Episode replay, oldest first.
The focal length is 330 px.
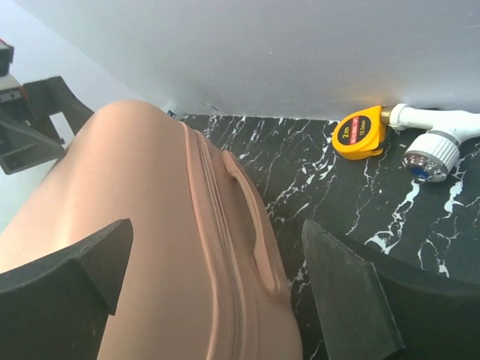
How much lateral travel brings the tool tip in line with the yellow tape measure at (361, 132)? 15.8 cm to the right, approximately.
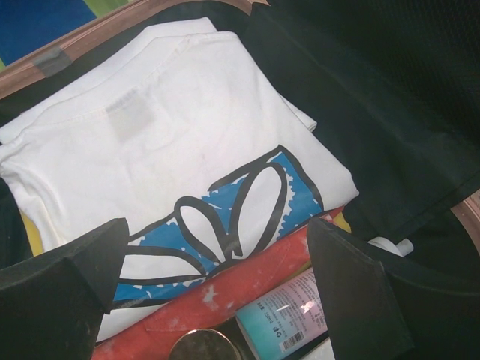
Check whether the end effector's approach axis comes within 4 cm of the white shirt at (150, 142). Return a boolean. false
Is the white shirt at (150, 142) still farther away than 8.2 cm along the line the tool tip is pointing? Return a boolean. true
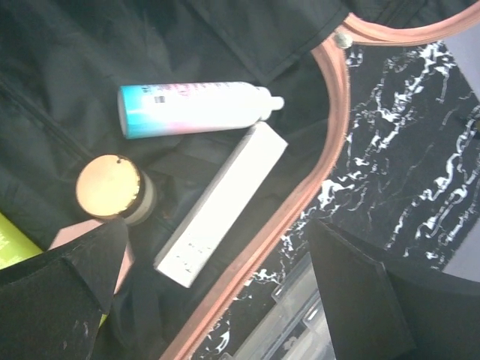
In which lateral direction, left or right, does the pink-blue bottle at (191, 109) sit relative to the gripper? Hmm, left.
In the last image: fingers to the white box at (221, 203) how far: approx 14.9 cm
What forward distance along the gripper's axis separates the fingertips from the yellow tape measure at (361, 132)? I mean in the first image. It's 18.7 cm.
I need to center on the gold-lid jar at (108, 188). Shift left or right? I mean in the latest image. For the gold-lid jar at (108, 188), it's left.
